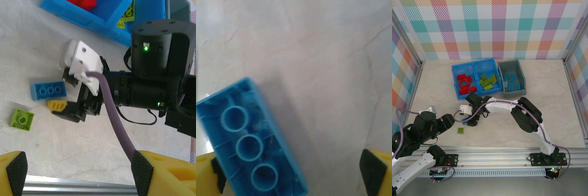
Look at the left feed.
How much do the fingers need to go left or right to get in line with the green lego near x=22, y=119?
Left: 95 millimetres.
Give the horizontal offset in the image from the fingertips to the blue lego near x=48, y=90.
Left: 56 millimetres.
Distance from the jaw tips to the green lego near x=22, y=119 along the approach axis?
About 160 millimetres.
